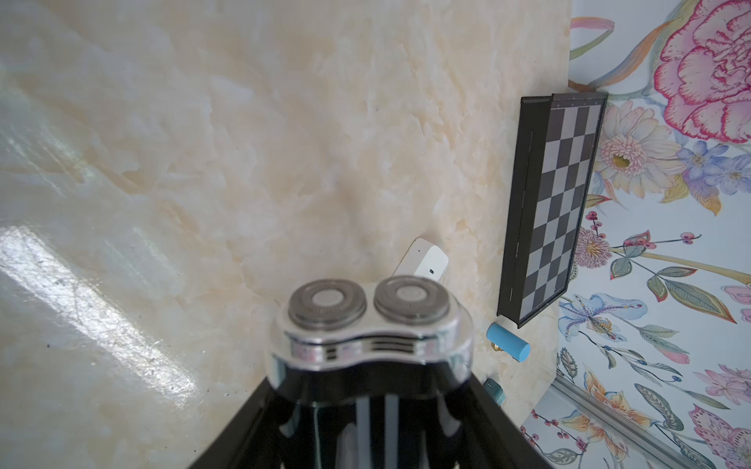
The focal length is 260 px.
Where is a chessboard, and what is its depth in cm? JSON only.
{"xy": [559, 119], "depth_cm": 32.5}
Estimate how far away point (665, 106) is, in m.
0.344
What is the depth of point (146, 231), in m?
0.164
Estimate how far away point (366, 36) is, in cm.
20.8
